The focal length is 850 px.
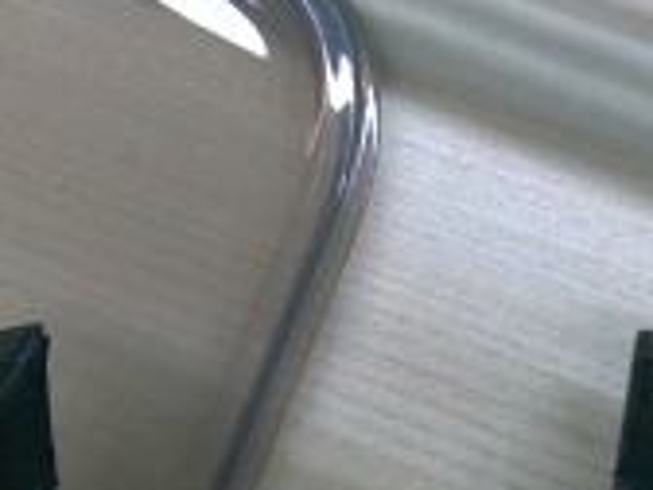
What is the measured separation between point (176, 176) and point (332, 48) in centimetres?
2.9

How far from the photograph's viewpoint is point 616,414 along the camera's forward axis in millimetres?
111

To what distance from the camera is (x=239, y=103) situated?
0.12 meters

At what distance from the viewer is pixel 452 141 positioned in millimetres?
122

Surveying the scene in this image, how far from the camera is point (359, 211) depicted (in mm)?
119

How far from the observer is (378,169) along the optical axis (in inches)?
4.74

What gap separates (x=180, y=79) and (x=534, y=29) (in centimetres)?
5.1

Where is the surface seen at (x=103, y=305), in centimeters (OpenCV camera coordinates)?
(-3.1, 0.8, 11.5)

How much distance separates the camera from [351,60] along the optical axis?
0.410 feet

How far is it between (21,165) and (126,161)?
1.5 cm

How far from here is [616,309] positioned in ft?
0.38

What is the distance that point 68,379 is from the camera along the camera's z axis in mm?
112

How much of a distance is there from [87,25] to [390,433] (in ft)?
0.24

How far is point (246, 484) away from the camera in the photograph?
10.8 centimetres

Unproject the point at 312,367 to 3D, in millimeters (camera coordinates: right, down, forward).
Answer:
(-2, 17, 113)

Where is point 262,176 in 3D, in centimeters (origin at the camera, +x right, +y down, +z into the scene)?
(-0.9, -0.9, 12.0)

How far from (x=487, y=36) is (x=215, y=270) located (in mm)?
51
